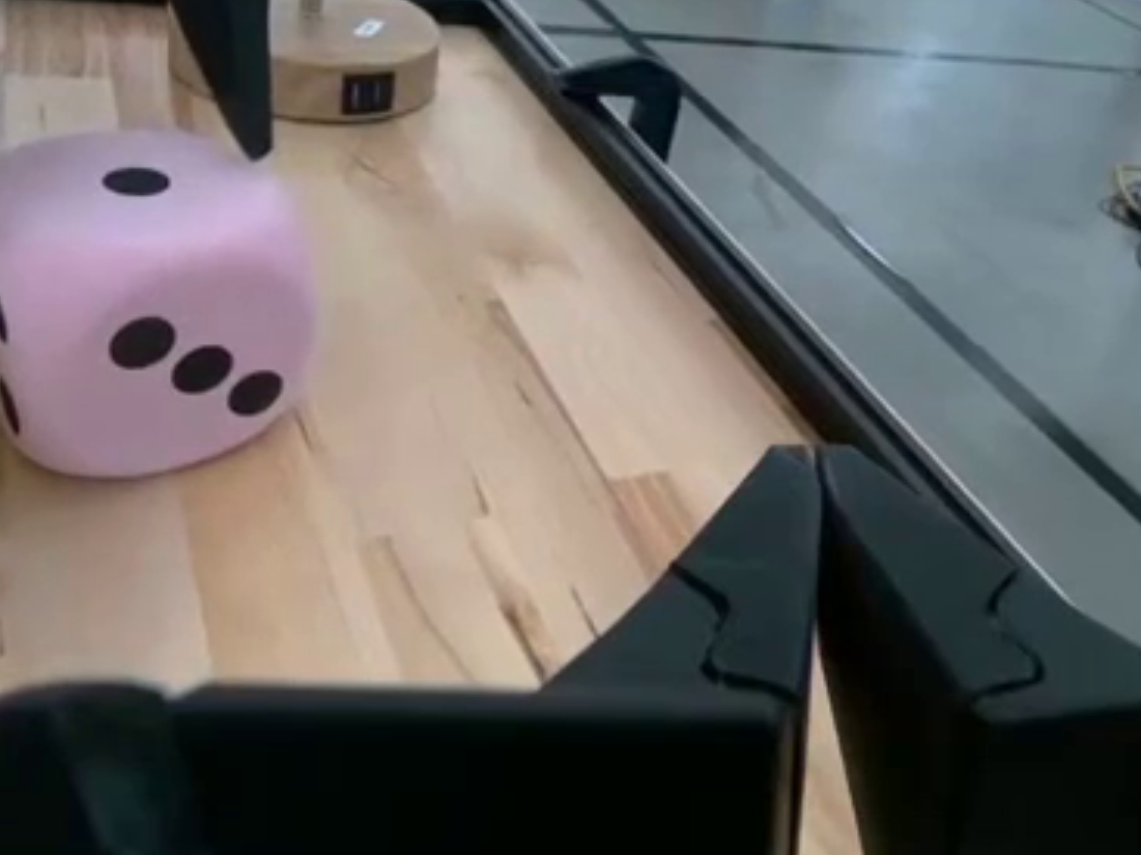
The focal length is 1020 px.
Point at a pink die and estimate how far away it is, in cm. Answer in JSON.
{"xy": [132, 240], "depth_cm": 26.7}
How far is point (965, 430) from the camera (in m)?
2.01
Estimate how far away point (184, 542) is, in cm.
28.9
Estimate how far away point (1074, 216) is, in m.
3.05
